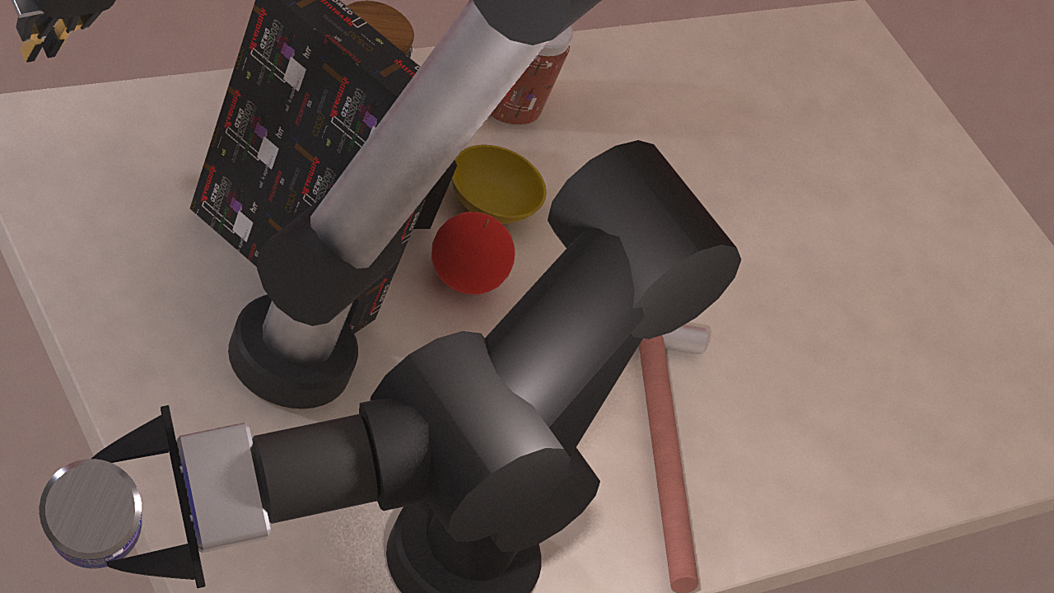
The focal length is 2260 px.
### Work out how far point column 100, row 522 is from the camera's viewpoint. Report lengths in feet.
4.9 feet

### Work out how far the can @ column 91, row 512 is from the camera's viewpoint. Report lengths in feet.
4.9 feet

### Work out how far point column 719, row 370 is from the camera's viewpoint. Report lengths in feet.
7.3 feet

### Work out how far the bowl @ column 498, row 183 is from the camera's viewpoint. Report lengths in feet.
7.6 feet

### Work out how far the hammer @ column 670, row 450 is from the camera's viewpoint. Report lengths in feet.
6.9 feet

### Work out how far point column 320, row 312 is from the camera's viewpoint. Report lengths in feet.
6.3 feet

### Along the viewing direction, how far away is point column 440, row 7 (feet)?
12.9 feet

